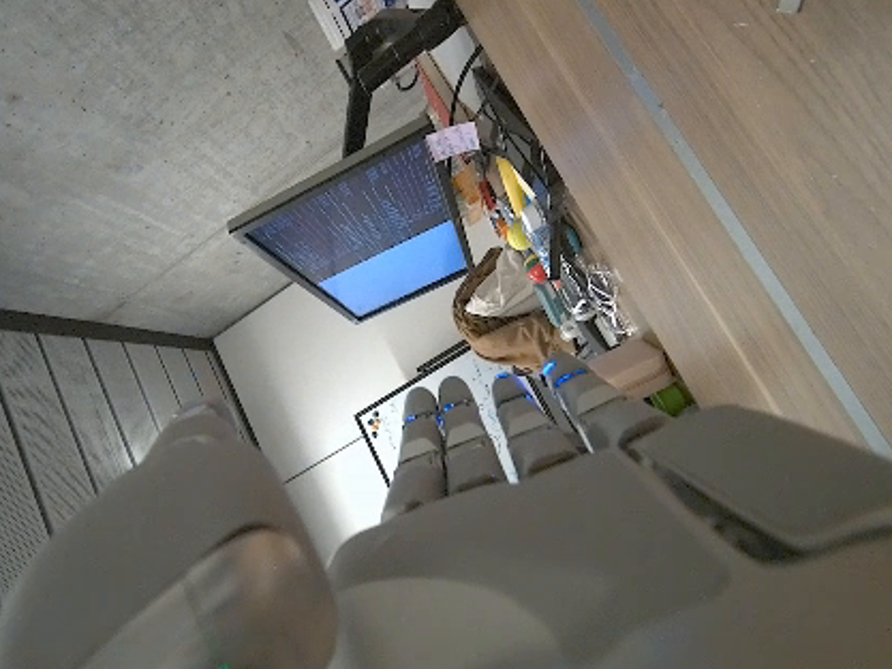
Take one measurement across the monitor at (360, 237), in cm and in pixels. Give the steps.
Actual size: about 36.9 cm
Edges: (289, 275), (452, 190)
Size in the image = sqrt((452 - 289)^2 + (275 - 190)^2) = 184 px
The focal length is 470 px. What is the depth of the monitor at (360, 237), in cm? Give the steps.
Depth = focal length * actual size / size in the image = 470 * 36.9 / 184 = 94.3 cm
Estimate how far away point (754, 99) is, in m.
0.25
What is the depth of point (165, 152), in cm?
141.7
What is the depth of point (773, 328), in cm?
33.8
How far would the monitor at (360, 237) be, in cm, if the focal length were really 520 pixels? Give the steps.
Depth = focal length * actual size / size in the image = 520 * 36.9 / 184 = 104.3 cm
